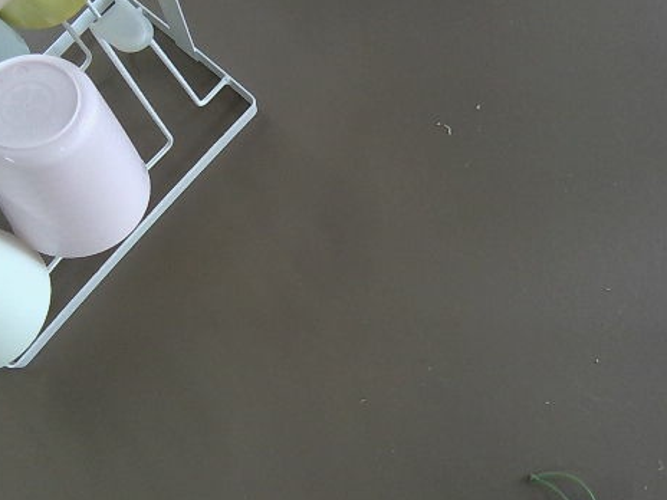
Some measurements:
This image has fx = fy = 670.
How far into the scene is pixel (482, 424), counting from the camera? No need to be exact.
Approximately 415 millimeters.

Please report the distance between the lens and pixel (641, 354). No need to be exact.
Approximately 428 millimeters.

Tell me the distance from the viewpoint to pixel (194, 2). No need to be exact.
Approximately 456 millimeters.

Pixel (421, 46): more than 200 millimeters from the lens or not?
Yes.

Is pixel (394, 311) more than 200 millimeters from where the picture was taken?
Yes.

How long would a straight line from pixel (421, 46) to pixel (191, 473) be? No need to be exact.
Approximately 315 millimeters.

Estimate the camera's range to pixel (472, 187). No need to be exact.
Approximately 442 millimeters.

